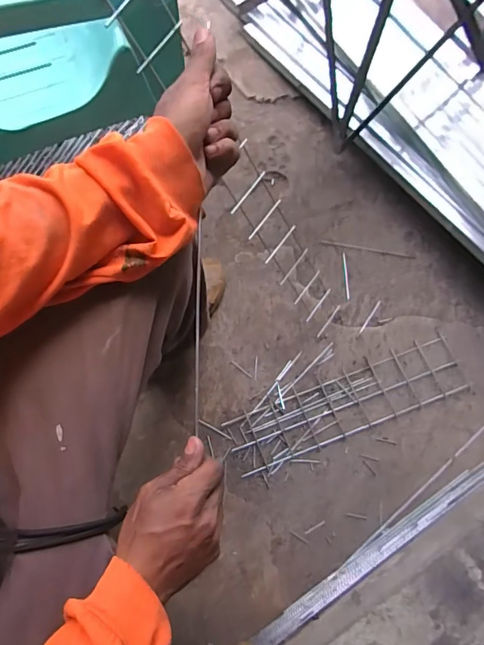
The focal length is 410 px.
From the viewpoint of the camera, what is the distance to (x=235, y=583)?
0.710m

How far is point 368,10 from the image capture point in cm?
120.4

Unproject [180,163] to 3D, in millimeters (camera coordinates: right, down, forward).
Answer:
(-53, -126, 352)

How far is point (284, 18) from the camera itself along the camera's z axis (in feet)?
3.873

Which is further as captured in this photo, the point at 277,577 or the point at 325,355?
the point at 325,355

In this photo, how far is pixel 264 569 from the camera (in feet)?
2.362

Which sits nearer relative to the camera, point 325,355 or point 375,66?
point 325,355

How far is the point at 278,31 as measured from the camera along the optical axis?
117.9cm

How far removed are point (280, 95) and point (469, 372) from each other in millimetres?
780

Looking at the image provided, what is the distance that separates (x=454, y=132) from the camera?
104.9 centimetres

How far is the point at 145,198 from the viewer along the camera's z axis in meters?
0.334

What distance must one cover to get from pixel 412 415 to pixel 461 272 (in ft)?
1.130

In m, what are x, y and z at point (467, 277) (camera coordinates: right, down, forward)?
(0.480, -0.086, 0.982)

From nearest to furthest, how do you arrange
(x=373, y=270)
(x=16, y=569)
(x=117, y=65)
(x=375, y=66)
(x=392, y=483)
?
(x=16, y=569), (x=117, y=65), (x=392, y=483), (x=373, y=270), (x=375, y=66)

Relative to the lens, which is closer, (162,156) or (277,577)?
(162,156)

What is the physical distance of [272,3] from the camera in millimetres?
1178

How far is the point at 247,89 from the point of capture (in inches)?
43.31

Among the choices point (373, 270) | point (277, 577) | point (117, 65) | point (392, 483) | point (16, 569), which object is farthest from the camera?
point (373, 270)

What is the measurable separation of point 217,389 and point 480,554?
52.9 centimetres

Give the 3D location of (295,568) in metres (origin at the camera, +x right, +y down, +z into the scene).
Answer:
(0.098, 0.457, 0.728)

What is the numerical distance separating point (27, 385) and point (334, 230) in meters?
0.798

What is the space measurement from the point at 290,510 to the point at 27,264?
0.675 metres

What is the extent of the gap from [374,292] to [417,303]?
91 millimetres
